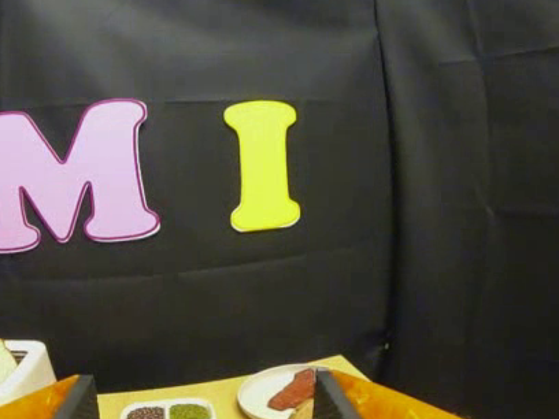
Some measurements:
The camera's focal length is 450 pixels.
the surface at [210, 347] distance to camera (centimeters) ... 92.0
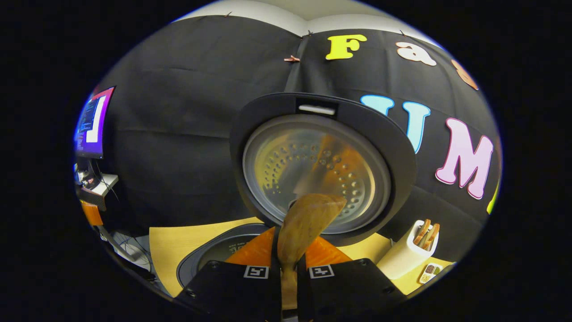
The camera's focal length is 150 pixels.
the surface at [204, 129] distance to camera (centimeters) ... 73.5
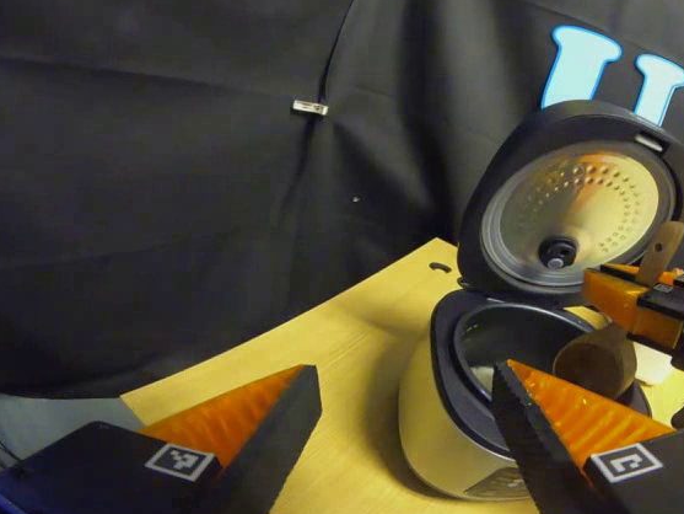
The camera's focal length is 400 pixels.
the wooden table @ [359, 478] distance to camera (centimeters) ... 34.3
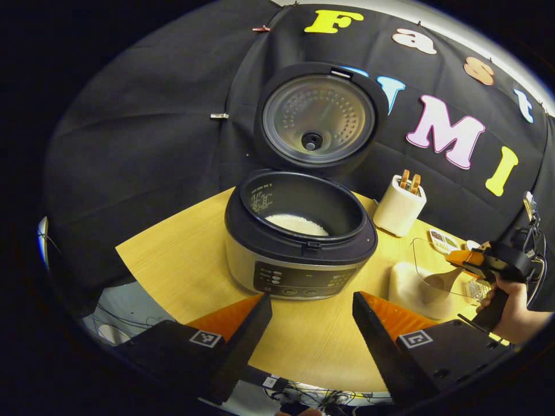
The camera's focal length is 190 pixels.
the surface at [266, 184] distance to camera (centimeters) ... 35.1
